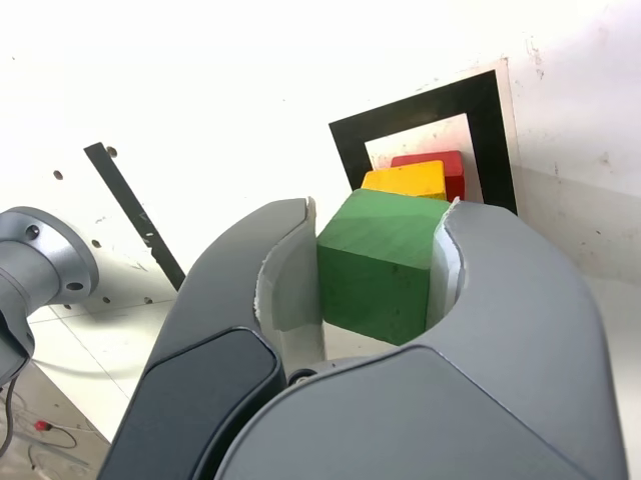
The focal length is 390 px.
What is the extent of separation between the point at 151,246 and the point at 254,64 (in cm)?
18.4

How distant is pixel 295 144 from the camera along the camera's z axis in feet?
0.841

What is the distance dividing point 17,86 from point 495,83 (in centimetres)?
32.7

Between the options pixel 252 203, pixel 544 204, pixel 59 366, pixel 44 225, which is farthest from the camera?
pixel 59 366

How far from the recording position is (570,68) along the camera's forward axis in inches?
7.85

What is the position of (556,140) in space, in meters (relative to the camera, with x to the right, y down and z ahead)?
(0.135, -0.057, 0.219)

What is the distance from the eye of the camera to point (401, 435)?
5.2 cm

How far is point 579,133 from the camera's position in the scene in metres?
0.214

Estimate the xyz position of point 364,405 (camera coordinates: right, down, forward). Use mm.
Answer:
(7, 24, 56)

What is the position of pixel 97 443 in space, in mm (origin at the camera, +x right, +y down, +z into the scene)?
(-1308, 1208, 2300)

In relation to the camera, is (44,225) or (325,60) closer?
(325,60)

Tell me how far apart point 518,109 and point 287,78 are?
0.437 ft

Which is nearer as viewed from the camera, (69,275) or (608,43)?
(608,43)

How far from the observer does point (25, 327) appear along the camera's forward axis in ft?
1.068

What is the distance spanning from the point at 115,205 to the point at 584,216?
342mm

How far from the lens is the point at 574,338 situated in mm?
62

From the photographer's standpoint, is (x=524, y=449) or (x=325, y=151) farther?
(x=325, y=151)

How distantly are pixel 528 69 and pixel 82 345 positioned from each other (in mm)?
498

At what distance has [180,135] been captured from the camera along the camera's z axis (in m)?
0.274

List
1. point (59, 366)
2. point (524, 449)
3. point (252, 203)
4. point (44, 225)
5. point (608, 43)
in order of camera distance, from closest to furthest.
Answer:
point (524, 449) → point (608, 43) → point (252, 203) → point (44, 225) → point (59, 366)

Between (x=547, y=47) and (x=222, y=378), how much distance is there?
223 mm

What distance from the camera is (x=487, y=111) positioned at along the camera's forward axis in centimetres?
21.9

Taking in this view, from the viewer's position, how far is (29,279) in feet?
1.084
